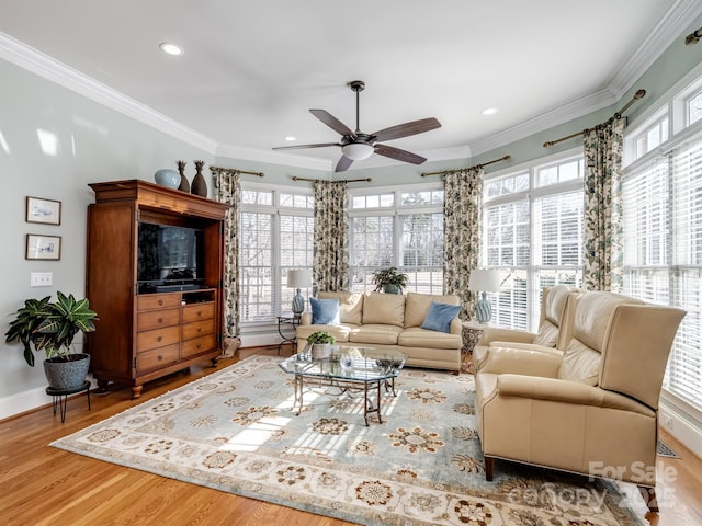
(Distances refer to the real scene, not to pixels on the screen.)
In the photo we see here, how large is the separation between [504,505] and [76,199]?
14.5 feet

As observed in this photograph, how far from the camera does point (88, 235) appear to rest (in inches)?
146

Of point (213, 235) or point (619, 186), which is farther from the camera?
point (213, 235)

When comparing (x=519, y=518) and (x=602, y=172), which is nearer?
(x=519, y=518)

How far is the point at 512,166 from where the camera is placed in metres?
4.91

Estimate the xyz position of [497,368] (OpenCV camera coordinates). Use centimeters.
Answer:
(113, 81, 276)

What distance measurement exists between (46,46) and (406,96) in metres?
3.32

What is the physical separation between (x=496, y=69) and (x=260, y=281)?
4.34 metres

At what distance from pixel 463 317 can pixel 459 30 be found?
3.74m

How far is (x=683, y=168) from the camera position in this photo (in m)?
2.67

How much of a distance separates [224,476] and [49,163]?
10.6 feet

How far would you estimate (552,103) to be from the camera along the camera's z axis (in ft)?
13.5

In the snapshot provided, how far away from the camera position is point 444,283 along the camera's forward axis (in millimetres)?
5527

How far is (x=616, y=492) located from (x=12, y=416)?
14.8 ft

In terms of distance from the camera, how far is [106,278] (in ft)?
11.9

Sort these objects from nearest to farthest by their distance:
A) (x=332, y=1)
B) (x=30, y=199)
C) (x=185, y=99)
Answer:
(x=332, y=1), (x=30, y=199), (x=185, y=99)

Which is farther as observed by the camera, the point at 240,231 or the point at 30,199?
the point at 240,231

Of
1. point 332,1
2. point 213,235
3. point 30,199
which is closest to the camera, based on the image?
point 332,1

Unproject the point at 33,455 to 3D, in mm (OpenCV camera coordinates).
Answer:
(-2167, 1313, 2449)

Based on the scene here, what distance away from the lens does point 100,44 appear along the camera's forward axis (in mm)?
3002

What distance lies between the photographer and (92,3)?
8.29ft

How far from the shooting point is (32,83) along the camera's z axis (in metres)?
3.21

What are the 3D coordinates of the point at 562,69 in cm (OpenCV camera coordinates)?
(199, -183, 339)
